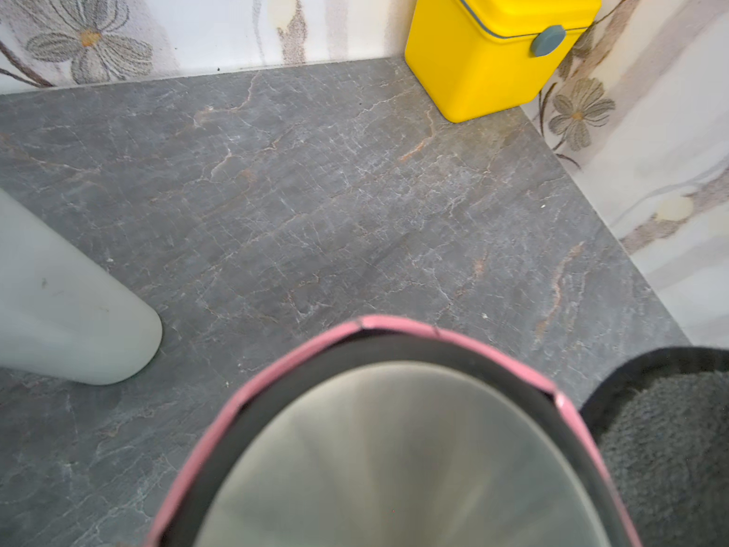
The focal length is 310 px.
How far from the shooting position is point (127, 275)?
299 millimetres

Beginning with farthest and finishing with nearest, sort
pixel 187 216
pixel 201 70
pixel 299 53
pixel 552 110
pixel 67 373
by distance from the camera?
pixel 552 110 > pixel 299 53 > pixel 201 70 > pixel 187 216 > pixel 67 373

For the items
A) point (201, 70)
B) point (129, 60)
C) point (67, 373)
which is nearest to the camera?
point (67, 373)

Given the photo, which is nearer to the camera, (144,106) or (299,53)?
(144,106)

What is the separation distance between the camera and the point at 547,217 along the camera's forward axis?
0.428 meters

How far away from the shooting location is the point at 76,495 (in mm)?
240

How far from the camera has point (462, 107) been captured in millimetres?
435

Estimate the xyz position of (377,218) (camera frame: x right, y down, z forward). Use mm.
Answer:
(18, -60, 369)

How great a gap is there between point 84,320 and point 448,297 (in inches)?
11.55

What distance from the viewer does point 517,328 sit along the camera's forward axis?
34.9 centimetres

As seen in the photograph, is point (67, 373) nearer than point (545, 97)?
Yes

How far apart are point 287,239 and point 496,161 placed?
323 mm

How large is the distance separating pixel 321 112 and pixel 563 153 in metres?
0.445

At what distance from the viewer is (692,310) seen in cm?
44.2

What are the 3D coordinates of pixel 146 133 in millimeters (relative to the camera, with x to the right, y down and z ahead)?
(-225, -137, 356)

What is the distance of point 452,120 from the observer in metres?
0.455

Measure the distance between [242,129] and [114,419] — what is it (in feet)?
0.949

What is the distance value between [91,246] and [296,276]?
172 millimetres

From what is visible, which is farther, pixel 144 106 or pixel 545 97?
pixel 545 97

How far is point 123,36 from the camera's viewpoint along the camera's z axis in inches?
14.48

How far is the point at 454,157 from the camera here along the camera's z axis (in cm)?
43.5

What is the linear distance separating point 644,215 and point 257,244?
0.578 metres

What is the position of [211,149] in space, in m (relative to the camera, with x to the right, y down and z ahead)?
(-0.164, -0.127, 0.363)
